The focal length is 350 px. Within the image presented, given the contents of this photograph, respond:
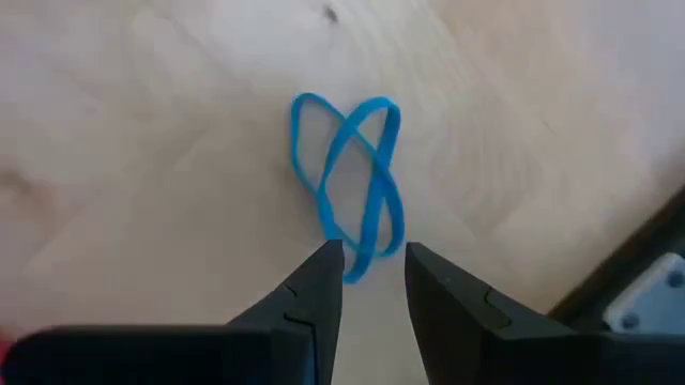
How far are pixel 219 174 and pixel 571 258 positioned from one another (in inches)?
7.22

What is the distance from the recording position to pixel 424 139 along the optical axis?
0.504 feet

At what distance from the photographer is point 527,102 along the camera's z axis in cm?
15.9

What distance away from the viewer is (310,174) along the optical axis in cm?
14.7

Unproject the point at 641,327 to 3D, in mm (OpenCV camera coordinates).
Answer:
(150, 67, 173)

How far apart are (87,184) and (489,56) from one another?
17.2 cm

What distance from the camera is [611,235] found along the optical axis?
0.19 m

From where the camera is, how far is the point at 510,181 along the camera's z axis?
0.549 ft

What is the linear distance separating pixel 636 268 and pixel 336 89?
179 mm

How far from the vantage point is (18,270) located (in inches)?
5.21

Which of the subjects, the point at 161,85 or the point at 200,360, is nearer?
the point at 200,360

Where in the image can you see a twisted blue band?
(350, 170)

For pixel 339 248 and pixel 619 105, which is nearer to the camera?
pixel 339 248

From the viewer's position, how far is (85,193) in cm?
13.1

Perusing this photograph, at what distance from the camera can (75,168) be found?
0.13 meters

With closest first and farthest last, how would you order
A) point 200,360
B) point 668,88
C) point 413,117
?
point 200,360 < point 413,117 < point 668,88

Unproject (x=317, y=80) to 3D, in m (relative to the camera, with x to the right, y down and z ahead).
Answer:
(-0.011, -0.046, 0.138)

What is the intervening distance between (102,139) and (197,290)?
70 millimetres
